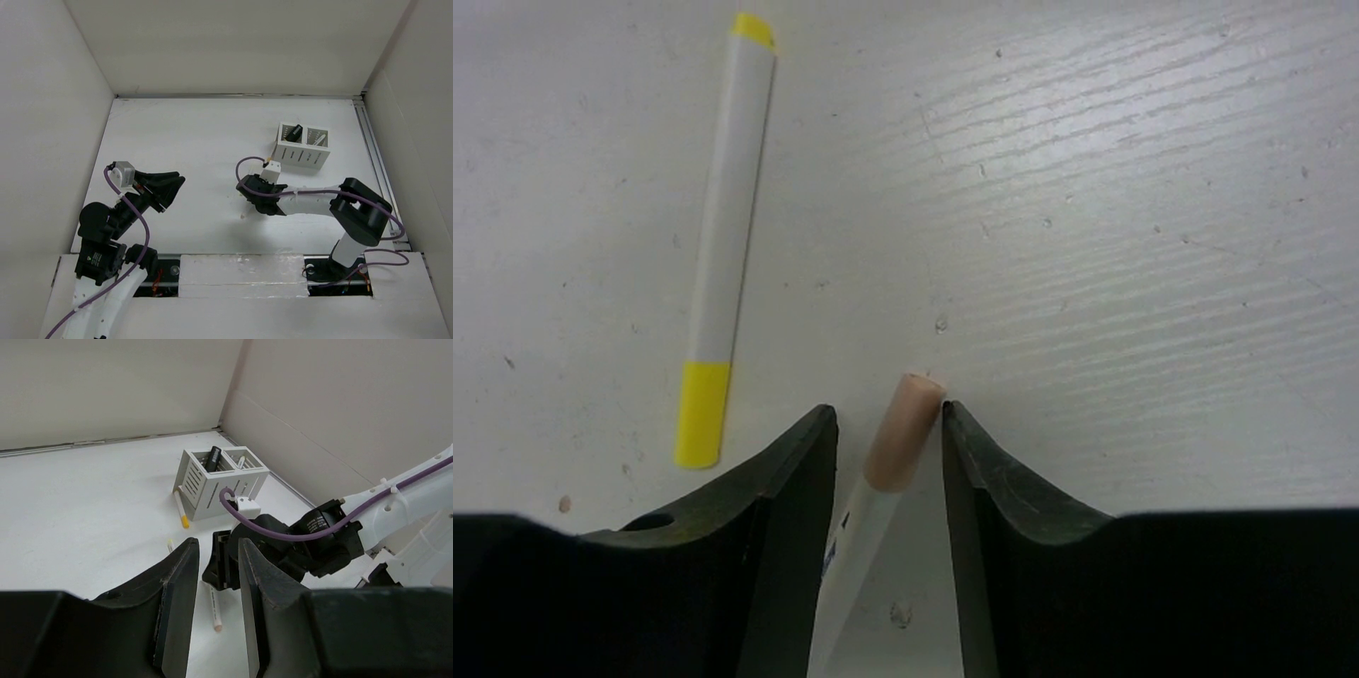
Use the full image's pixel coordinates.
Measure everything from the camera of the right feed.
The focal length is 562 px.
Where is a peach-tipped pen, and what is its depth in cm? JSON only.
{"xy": [902, 431], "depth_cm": 15.1}
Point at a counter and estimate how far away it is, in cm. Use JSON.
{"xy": [1133, 213], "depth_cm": 14.0}
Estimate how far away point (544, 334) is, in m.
0.165
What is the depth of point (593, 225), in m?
0.161
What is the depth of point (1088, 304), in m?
0.143
